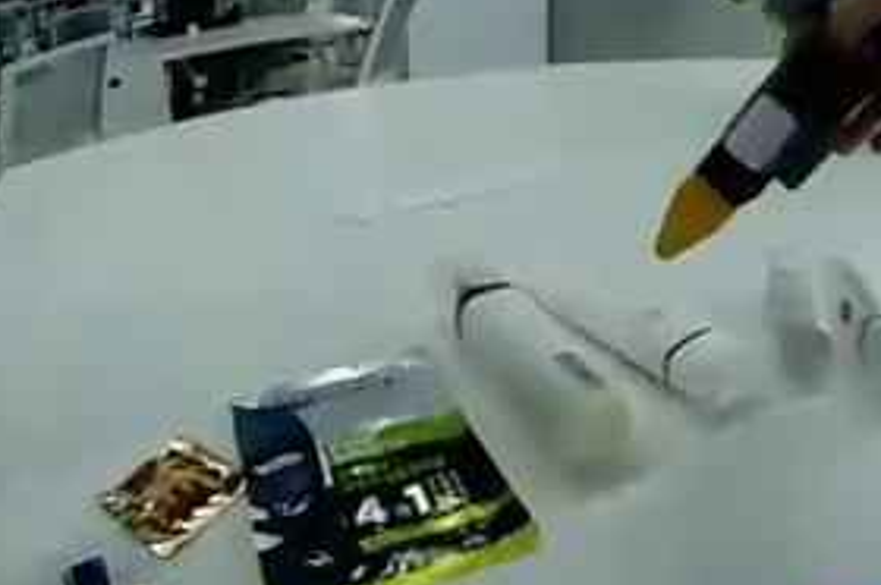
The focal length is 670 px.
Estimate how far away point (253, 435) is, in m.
0.328
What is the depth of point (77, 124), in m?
1.540
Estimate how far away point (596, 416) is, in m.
0.297
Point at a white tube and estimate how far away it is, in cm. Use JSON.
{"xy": [517, 347], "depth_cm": 34.1}
